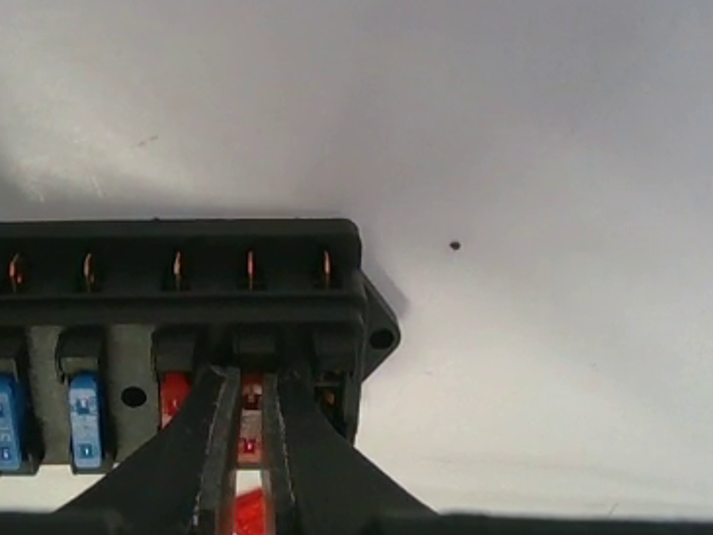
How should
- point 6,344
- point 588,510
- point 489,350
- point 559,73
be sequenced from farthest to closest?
point 588,510 → point 489,350 → point 559,73 → point 6,344

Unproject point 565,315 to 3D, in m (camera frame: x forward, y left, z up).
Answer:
(0.184, -0.048, -0.011)

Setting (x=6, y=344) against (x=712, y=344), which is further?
(x=712, y=344)

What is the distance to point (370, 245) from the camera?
0.168m

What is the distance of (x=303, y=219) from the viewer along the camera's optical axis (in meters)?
0.160

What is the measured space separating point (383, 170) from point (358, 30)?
29 mm

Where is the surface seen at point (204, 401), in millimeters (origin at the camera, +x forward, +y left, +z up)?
(117, 24, -21)

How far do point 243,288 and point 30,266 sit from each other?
42 millimetres

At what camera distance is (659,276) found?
0.599 ft

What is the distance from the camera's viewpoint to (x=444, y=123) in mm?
158

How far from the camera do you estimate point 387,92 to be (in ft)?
0.502

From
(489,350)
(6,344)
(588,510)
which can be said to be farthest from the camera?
(588,510)

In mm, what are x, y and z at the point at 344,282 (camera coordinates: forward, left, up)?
(155, 3, -3)

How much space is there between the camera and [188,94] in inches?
5.79

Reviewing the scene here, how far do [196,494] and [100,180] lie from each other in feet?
0.292

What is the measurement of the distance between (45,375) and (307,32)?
0.082m

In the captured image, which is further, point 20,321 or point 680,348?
point 680,348

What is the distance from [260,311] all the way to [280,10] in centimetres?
5.6

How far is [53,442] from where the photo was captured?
0.488ft

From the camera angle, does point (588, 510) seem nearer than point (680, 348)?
No

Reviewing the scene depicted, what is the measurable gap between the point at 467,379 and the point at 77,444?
0.094 metres

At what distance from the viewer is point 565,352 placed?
190mm

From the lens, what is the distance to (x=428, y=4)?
14.6 cm
